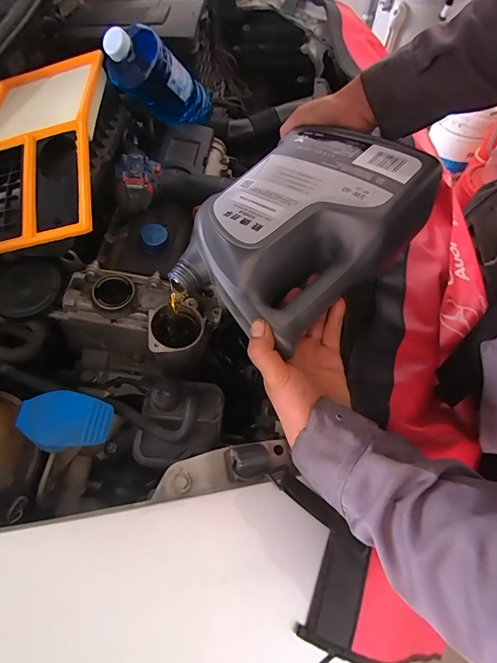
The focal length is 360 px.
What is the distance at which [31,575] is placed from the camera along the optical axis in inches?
11.00

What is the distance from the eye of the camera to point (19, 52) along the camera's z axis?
2.230ft

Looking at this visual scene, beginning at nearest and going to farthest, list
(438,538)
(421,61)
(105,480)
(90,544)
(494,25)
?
(438,538), (90,544), (494,25), (421,61), (105,480)

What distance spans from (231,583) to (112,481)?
0.252 meters

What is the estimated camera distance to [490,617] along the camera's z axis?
0.221 meters

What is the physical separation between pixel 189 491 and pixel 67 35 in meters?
0.956

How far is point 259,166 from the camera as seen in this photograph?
447 millimetres

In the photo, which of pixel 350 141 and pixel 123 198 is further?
pixel 123 198

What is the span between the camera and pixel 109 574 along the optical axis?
0.952 feet

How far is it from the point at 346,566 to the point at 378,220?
0.323 metres

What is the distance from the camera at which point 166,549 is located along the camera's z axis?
301mm

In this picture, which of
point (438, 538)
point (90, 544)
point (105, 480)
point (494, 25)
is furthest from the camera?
point (105, 480)

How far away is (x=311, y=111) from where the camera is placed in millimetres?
465

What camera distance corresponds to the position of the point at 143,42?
1.852 feet

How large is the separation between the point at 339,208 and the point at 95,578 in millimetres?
397

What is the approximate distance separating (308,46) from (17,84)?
71.8 centimetres

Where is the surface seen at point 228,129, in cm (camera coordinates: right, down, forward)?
(-4.6, -45.0, 76.4)

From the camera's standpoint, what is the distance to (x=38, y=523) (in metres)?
0.286

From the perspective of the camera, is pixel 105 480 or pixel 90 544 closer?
pixel 90 544

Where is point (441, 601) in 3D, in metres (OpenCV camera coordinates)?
(0.118, 0.164, 0.247)

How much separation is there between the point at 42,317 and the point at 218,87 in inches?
35.58

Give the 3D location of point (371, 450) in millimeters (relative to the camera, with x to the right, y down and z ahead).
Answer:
(99, 95, 311)

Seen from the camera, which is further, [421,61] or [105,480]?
[105,480]
